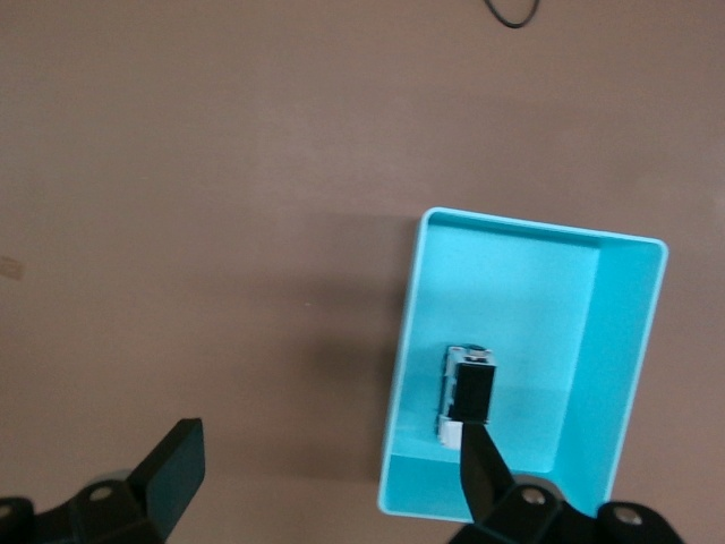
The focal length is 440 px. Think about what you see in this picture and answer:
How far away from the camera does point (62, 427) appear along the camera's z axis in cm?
53.8

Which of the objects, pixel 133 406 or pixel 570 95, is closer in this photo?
pixel 570 95

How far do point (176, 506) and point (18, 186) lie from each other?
1.738 ft

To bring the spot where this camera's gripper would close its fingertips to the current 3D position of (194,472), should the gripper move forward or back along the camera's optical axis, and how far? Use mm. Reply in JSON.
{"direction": "back", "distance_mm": 21}

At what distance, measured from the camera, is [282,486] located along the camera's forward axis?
55.3 cm

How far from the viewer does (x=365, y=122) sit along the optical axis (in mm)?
494

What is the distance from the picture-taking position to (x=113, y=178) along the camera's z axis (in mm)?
497

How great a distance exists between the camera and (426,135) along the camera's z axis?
1.630 ft

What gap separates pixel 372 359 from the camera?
1.746 feet

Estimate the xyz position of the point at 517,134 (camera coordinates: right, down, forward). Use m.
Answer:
(0.173, -0.159, 0.498)

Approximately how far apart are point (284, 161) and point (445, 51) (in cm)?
21.7

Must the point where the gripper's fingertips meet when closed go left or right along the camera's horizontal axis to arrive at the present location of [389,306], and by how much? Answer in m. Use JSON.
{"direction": "right", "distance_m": 0.039}

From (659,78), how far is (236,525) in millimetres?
743

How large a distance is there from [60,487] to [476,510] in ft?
2.057

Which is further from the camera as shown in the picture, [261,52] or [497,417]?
[497,417]

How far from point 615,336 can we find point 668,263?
13.2 centimetres

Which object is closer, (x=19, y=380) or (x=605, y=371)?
(x=605, y=371)

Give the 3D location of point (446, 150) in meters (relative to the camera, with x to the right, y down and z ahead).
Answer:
(0.093, -0.141, 0.499)

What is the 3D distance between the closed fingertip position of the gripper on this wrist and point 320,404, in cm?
39.1

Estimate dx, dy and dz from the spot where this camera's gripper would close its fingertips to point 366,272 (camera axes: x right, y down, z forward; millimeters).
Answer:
(12, -61, 353)

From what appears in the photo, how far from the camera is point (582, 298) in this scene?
1.720 feet

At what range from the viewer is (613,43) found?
0.486m

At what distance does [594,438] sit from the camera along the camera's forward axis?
0.485m

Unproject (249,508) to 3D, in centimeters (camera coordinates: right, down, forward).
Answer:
(-14.8, 30.0, 55.6)

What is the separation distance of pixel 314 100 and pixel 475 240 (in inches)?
9.58
